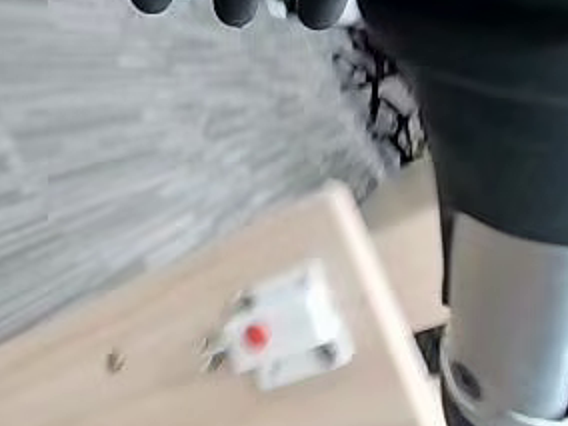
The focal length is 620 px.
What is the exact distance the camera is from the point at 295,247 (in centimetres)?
25.3

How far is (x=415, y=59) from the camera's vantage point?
2.52 inches

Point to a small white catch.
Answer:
(279, 331)

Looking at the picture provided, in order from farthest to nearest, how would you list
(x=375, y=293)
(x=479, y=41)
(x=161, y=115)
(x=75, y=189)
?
(x=161, y=115) > (x=75, y=189) > (x=375, y=293) > (x=479, y=41)

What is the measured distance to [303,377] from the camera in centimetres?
23.7

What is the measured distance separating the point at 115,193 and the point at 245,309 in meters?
1.205

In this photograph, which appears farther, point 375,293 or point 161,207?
point 161,207

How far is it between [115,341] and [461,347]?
218mm

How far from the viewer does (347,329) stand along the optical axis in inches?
9.33

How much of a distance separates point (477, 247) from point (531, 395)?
0.066ft

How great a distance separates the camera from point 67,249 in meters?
1.190

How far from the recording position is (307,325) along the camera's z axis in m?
0.236

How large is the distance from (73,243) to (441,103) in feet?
4.028

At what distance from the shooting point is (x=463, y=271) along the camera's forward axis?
7.7cm

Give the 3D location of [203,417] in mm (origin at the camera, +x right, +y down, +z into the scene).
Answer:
(-33, 80, 250)

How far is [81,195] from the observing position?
4.234ft

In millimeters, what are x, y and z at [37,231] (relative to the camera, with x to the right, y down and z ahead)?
(-470, 36, 1138)

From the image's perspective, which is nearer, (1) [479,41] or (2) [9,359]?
(1) [479,41]
